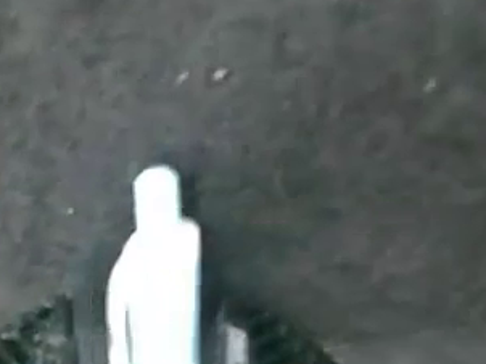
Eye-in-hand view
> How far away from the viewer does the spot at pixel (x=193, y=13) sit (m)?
0.088 m, roughly.
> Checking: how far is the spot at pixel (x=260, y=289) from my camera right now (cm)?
The depth is 11.6 cm.
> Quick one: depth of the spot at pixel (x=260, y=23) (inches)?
3.5 in from the camera.
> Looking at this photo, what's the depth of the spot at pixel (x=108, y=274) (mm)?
I'd say 117 mm.
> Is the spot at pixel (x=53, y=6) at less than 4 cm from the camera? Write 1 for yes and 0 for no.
0
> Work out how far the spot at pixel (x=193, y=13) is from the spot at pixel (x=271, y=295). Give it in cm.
About 4.8 cm, straight-line.
